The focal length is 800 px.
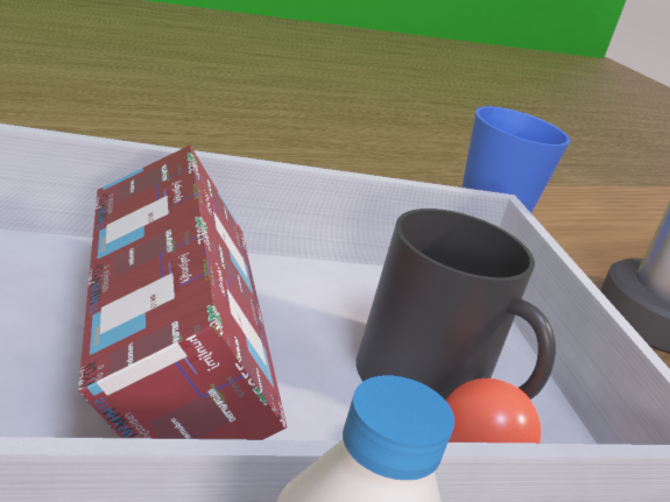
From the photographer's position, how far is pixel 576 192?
92.0 centimetres

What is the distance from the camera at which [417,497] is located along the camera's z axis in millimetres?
227

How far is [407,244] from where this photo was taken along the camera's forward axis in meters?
0.448

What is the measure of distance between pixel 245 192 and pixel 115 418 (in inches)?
9.91

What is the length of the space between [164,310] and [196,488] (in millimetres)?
88

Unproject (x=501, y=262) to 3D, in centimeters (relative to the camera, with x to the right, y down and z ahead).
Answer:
(10.5, 0.7, 50.0)

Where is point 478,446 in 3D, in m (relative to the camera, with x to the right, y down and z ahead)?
(0.063, 0.086, 0.348)

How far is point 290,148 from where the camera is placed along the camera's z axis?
253.6 cm

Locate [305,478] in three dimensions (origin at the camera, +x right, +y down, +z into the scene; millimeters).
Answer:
(-9, 69, 243)

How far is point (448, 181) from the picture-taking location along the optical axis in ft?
8.565

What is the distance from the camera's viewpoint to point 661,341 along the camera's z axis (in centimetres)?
61.8

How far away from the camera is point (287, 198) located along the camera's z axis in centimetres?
58.9

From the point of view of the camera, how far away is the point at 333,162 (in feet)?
8.258

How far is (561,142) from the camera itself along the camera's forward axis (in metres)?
0.726

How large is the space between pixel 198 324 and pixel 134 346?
0.102 ft
